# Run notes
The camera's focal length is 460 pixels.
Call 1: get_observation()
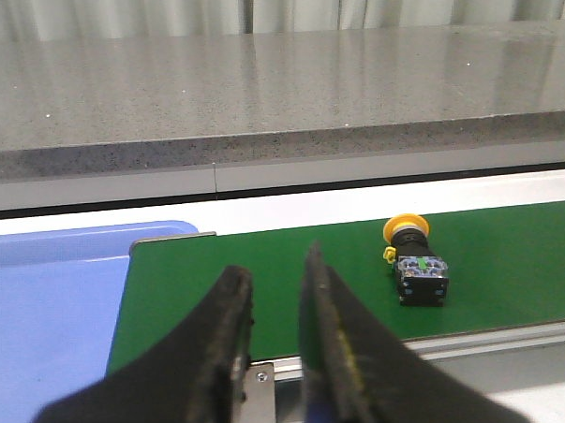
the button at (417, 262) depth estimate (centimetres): 35
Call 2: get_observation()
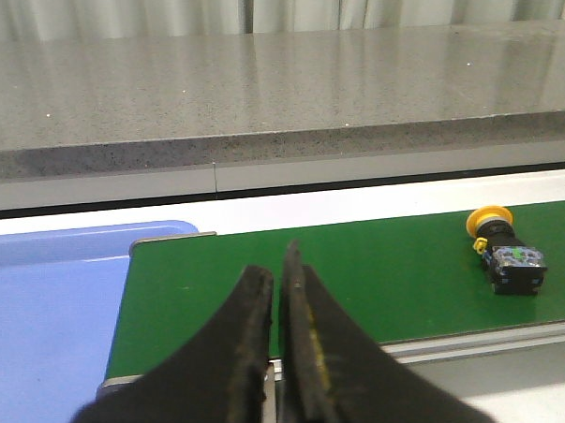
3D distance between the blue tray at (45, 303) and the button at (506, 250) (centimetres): 42
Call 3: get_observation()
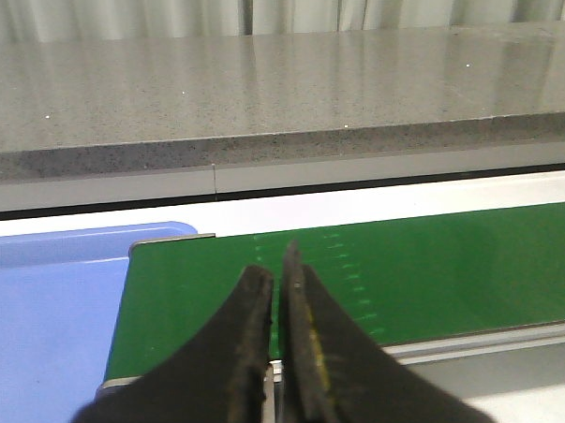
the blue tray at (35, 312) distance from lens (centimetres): 45
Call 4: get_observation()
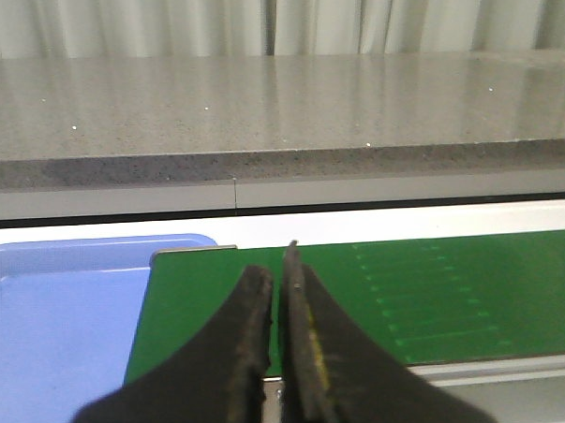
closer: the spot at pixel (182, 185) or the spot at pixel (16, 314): spot at pixel (16, 314)
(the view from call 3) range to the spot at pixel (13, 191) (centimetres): 58
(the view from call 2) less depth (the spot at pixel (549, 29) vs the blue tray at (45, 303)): blue tray at (45, 303)
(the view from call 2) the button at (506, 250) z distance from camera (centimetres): 37
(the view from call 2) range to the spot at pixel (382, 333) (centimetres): 33
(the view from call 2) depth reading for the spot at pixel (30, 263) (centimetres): 51
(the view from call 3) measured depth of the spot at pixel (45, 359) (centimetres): 40
